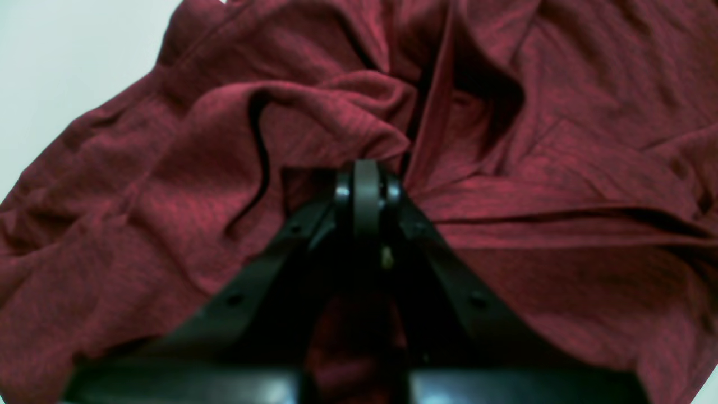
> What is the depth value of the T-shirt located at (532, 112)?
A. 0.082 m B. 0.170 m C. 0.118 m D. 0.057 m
C
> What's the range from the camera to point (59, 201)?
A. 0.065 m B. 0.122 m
B
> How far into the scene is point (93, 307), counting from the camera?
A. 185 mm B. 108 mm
B
